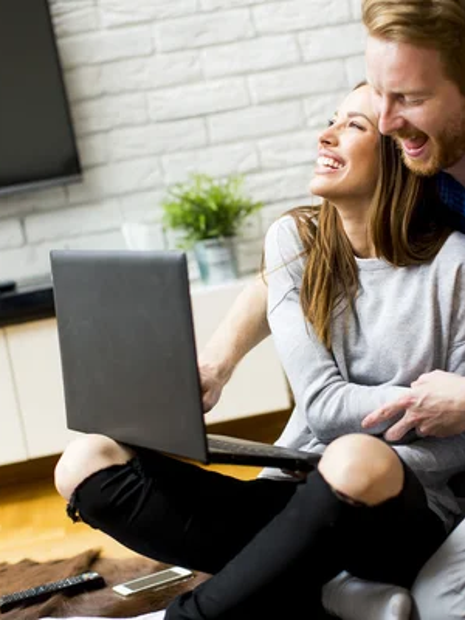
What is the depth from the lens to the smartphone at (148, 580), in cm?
226.8
